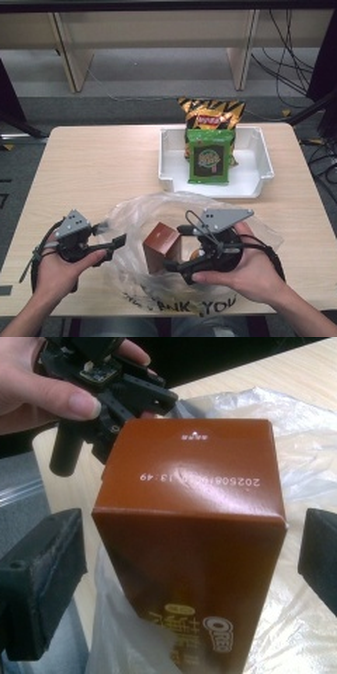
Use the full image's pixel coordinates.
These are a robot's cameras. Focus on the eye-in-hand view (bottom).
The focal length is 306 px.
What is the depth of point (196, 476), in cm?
8.8
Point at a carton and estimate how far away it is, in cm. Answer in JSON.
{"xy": [193, 485], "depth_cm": 8.6}
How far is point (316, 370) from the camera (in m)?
0.503
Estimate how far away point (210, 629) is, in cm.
12.9
